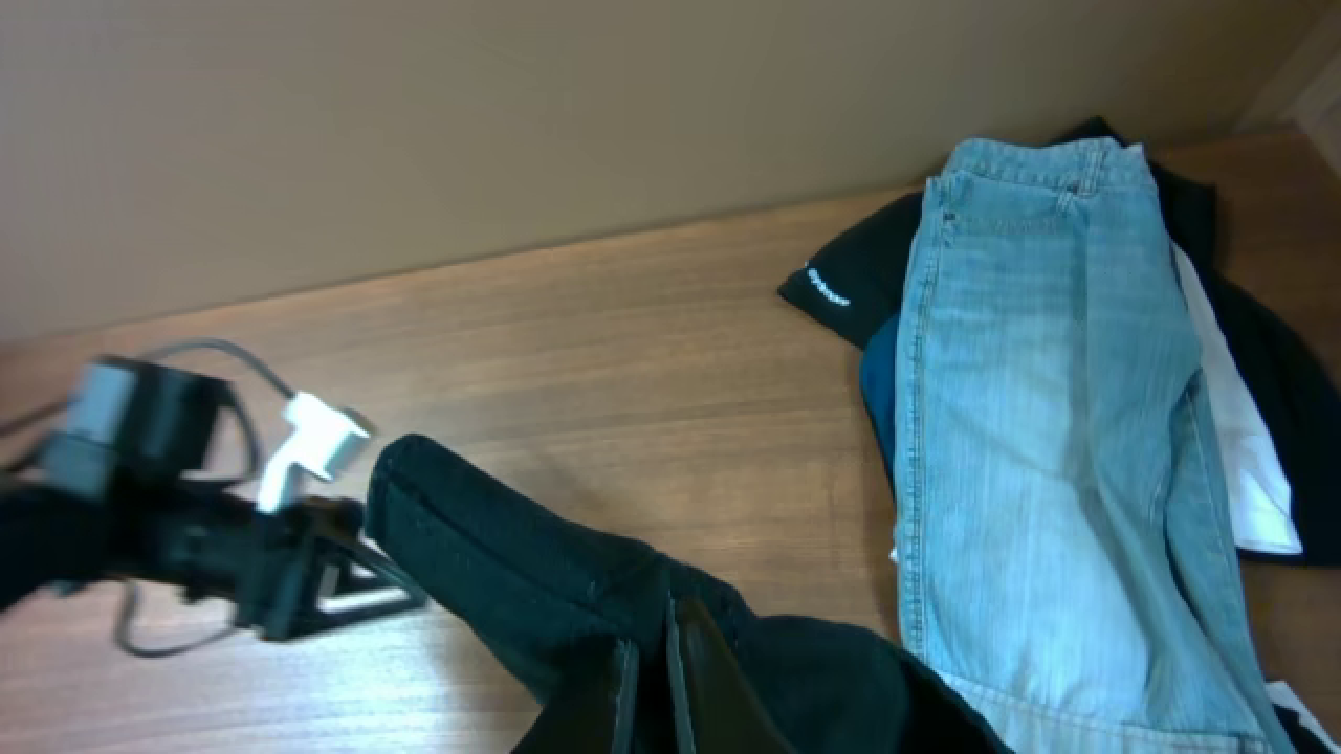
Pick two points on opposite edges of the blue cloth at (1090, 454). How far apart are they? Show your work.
Actual size ≈ 21.4 cm
Endpoints: (897, 498), (1212, 427)
Size in pixels = √((1212 - 897)² + (498 - 427)²) = 323 px
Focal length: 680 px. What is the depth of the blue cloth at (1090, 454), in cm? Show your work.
Distance from the camera = focal length · actual size / size in pixels = 680 · 21.4 / 323 = 45.1 cm
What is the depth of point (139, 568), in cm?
37.9
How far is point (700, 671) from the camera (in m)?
0.07
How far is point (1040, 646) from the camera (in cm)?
41.6
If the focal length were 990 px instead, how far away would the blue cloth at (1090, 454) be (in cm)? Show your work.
Distance from the camera = focal length · actual size / size in pixels = 990 · 21.4 / 323 = 65.6 cm
